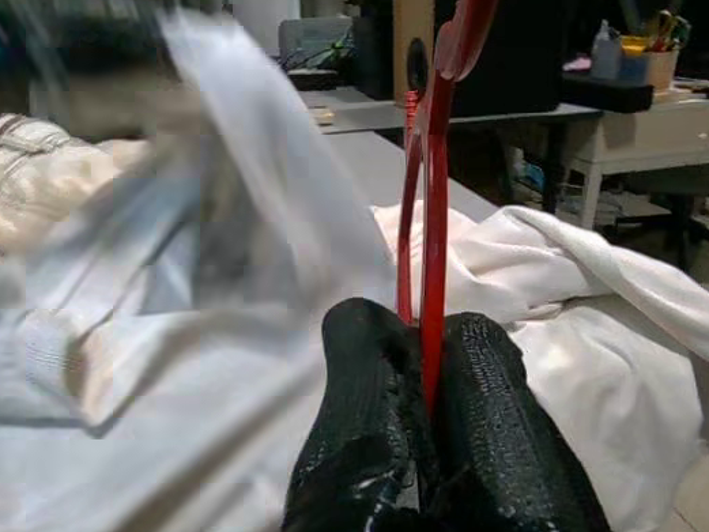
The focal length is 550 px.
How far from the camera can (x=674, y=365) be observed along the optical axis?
0.304m

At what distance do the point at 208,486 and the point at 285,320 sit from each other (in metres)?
0.076

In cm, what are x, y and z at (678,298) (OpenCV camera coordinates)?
(18.1, 1.8, 29.9)

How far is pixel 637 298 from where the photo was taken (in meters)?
0.305

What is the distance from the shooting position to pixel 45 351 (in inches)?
8.44

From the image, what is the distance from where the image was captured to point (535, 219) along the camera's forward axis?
34.1cm

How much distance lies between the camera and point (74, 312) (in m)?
0.243

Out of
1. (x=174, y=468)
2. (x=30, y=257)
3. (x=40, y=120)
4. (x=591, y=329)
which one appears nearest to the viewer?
(x=174, y=468)

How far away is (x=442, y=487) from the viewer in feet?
0.202

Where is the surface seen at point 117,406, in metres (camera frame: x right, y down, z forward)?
(-0.095, 0.056, 0.222)

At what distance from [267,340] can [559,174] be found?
0.986 meters

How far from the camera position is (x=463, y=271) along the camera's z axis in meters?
0.330

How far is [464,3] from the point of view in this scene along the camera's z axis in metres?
0.067

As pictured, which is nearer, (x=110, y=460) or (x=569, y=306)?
(x=110, y=460)

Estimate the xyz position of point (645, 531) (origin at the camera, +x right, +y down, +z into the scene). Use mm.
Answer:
(169, 154, 306)

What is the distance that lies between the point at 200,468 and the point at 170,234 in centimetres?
11.2

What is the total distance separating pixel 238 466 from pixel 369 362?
0.173 metres

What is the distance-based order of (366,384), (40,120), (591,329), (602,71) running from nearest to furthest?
(366,384) < (591,329) < (40,120) < (602,71)

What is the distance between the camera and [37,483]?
0.676ft

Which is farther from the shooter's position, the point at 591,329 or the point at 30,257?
the point at 591,329

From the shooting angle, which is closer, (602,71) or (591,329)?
(591,329)

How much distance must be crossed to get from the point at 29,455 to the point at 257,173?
0.451ft

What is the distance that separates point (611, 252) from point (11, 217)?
16.75 inches
